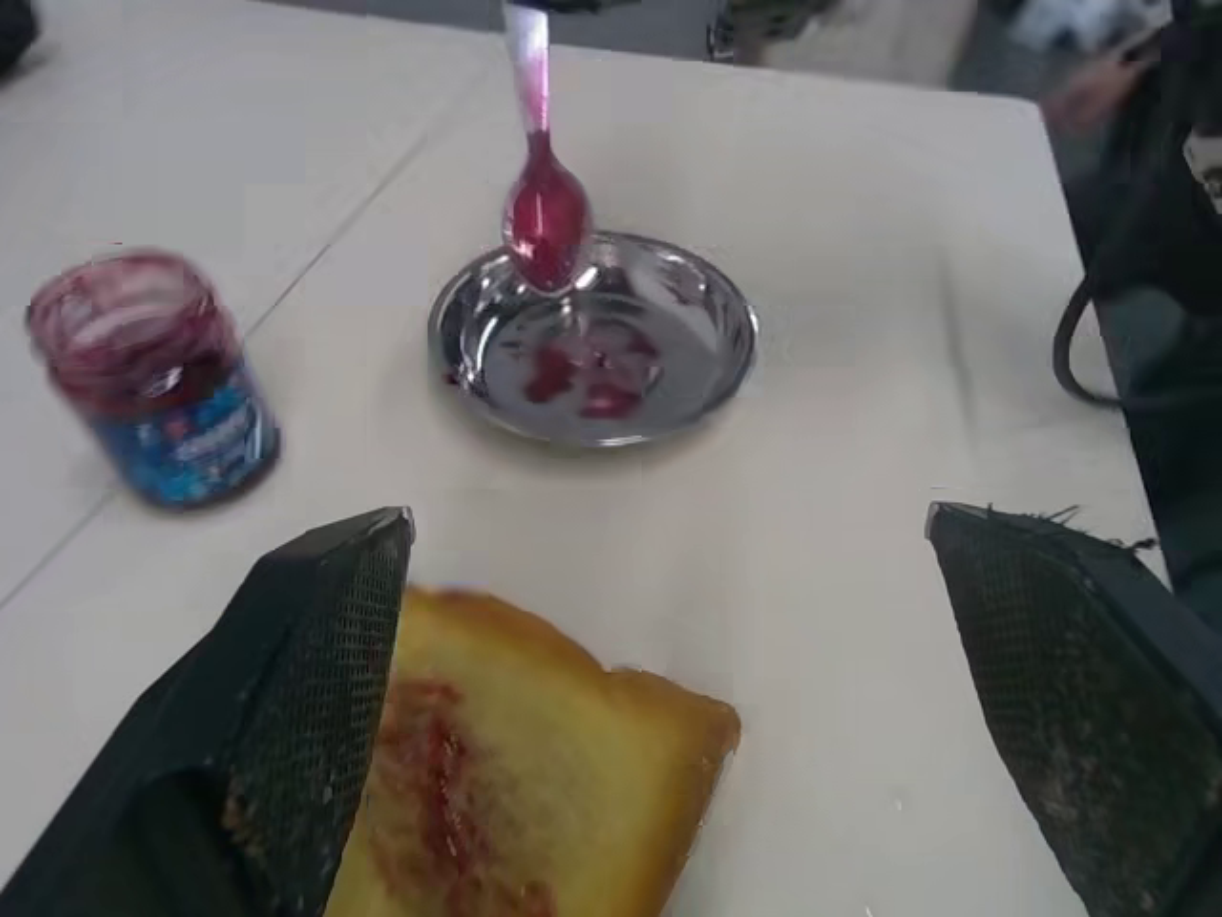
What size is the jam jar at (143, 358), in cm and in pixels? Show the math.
Real size ≈ 8.8 cm
Opposite edges: (95, 260), (215, 501)
Size in pixels = √((215 − 95)² + (501 − 260)²) = 269 px
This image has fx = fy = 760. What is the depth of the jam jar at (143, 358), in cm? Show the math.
Distance = focal length × real size ÷ size in pixels = 760 × 8.8 ÷ 269 = 24.9 cm
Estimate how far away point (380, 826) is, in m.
0.19
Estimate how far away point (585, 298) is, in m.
0.35
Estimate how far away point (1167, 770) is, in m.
0.06
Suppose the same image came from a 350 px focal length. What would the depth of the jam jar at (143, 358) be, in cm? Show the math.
Distance = focal length × real size ÷ size in pixels = 350 × 8.8 ÷ 269 = 11.4 cm
